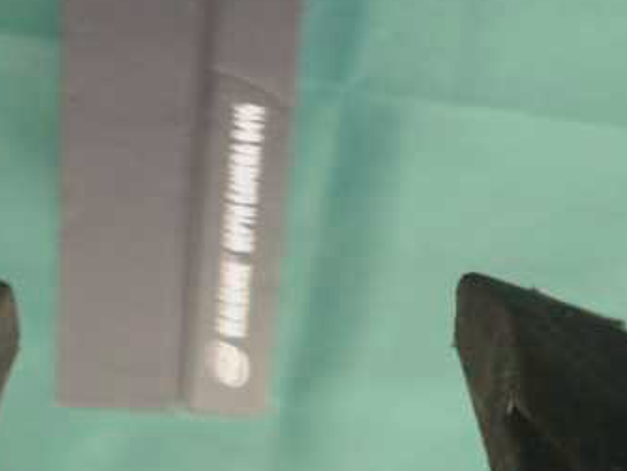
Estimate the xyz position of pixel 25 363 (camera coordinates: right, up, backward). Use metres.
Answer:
(-0.096, -0.042, -0.400)

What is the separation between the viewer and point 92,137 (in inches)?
11.10

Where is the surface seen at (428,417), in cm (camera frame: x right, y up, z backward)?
(3.9, -6.1, -41.1)

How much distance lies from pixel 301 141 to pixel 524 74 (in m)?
0.070

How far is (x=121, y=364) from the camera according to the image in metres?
0.301

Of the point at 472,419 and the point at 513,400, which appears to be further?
the point at 472,419

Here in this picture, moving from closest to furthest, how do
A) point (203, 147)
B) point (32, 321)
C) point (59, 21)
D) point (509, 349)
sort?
point (509, 349), point (203, 147), point (59, 21), point (32, 321)

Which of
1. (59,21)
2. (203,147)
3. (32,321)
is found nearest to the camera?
(203,147)

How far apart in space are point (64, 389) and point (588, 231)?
0.578ft

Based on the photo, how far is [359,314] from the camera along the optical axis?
0.397m

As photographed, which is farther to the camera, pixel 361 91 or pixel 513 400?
pixel 361 91

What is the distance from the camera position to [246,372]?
0.999 ft

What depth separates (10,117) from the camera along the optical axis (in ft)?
1.214

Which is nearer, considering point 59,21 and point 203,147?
point 203,147

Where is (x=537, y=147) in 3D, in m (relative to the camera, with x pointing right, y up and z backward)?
(0.068, 0.027, -0.378)

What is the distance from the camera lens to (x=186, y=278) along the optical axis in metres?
0.294

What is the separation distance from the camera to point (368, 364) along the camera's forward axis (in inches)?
15.90

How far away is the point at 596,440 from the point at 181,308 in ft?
0.634

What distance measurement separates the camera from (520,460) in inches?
5.30

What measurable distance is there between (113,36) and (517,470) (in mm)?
169

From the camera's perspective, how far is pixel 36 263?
38.8cm

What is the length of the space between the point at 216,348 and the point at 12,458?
0.146m

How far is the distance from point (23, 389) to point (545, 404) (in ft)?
1.001
